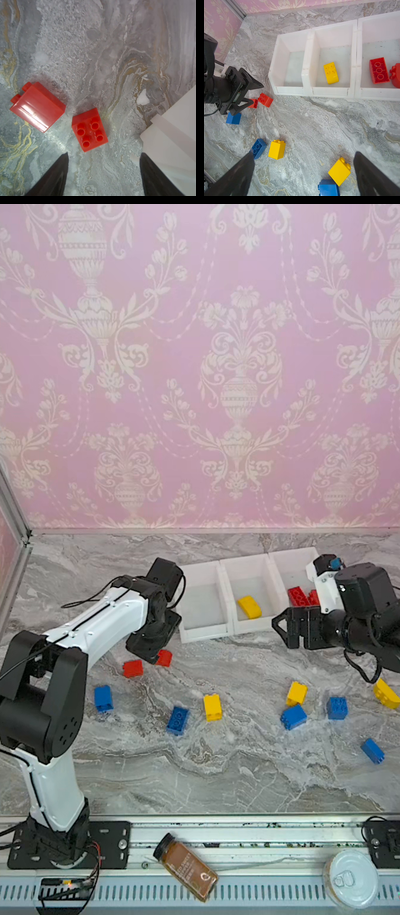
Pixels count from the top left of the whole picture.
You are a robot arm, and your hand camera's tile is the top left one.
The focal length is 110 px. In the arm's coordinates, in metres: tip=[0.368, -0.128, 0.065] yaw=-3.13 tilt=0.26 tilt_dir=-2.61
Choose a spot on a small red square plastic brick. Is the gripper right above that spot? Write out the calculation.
Small red square plastic brick: pixel (89, 130)
Going straight down, the gripper lands at: (96, 135)
Offset right in the image ≈ -0.008 m
Offset up in the image ≈ 0.005 m
Image right, in the arm's axes = (cos(yaw), sin(yaw)) = (cos(-3.13), sin(-3.13)) = (-1.000, -0.012)
Image up, in the arm's axes = (-sin(yaw), cos(yaw)) = (0.012, -1.000)
Move = offset right × image right + offset up × image up = -0.008 × (-1.000, -0.012) + 0.005 × (0.012, -1.000) = (0.008, -0.005) m
Goal = tip + move = (0.368, -0.128) + (0.008, -0.005) = (0.376, -0.133) m
Length of the move = √(0.008² + (-0.005)²) = 0.009 m
Lined up (within 0.02 m)? 0.009 < 0.02, so yes
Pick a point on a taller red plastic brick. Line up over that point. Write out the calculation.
Taller red plastic brick: pixel (37, 107)
Going straight down, the gripper lands at: (96, 135)
Offset right in the image ≈ -0.057 m
Offset up in the image ≈ 0.034 m
Image right, in the arm's axes = (cos(yaw), sin(yaw)) = (cos(-3.13), sin(-3.13)) = (-1.000, -0.012)
Image up, in the arm's axes = (-sin(yaw), cos(yaw)) = (0.012, -1.000)
Move = offset right × image right + offset up × image up = -0.057 × (-1.000, -0.012) + 0.034 × (0.012, -1.000) = (0.057, -0.033) m
Goal = tip + move = (0.368, -0.128) + (0.057, -0.033) = (0.425, -0.161) m
Length of the move = √(0.057² + (-0.033)²) = 0.066 m
Lined up before the move (within 0.02 m)? 0.066 ≥ 0.02, so no
